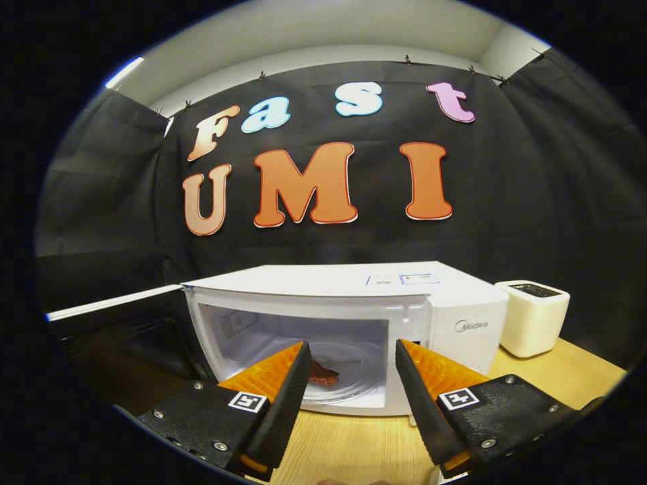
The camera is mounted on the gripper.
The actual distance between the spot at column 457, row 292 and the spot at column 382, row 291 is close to 8.0cm.
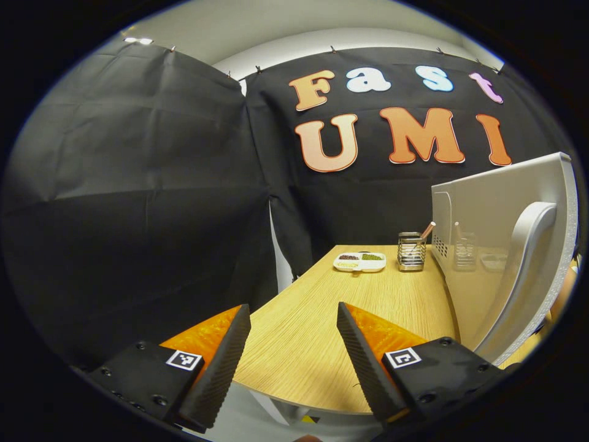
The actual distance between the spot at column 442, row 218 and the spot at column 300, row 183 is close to 74.4cm.
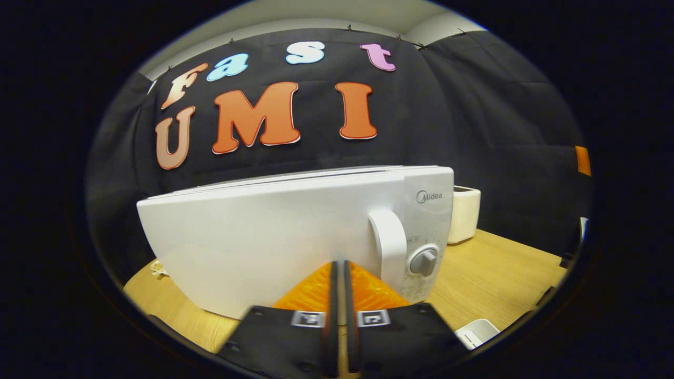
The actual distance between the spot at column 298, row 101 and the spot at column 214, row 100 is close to 40.9cm.
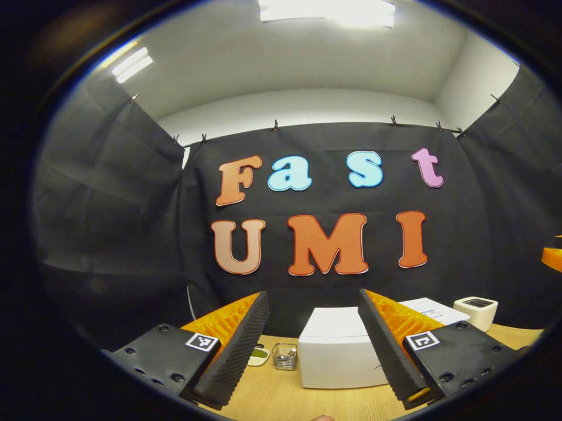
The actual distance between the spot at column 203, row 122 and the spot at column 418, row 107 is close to 264.7cm.
